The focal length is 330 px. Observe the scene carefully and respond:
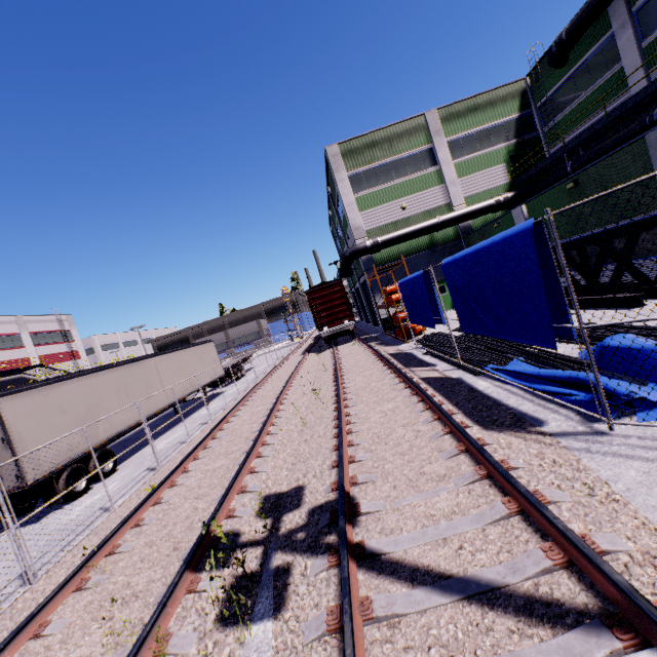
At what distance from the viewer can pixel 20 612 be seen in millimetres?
4777

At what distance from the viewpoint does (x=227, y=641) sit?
10.8 ft

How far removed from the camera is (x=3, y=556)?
803 cm

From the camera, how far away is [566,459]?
4.33 meters

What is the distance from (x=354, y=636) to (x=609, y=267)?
16.7 metres

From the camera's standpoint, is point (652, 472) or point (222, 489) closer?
point (652, 472)

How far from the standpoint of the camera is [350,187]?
25.6 m

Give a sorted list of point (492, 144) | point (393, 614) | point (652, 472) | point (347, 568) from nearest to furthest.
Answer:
point (393, 614) → point (347, 568) → point (652, 472) → point (492, 144)

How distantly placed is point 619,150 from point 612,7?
44.0 ft

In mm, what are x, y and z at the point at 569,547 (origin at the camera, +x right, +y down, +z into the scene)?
(2141, 1949, 2922)

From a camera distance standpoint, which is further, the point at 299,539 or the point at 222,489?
the point at 222,489

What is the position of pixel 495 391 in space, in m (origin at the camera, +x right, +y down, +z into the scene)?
(3.73, 1.41, 7.35)

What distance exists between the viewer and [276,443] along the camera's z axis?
828 cm

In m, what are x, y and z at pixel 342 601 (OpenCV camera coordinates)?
(0.13, 2.47, 2.98)

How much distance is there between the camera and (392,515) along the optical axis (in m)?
4.25

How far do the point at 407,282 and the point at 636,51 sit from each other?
18.8 m

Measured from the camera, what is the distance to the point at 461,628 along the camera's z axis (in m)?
2.69

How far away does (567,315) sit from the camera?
496 centimetres

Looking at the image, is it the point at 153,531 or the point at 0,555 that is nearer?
the point at 153,531

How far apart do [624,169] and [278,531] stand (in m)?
15.9

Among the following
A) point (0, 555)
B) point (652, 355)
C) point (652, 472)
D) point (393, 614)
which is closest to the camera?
point (393, 614)

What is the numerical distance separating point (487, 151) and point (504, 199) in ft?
14.7

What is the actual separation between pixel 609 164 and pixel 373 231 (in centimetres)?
1539
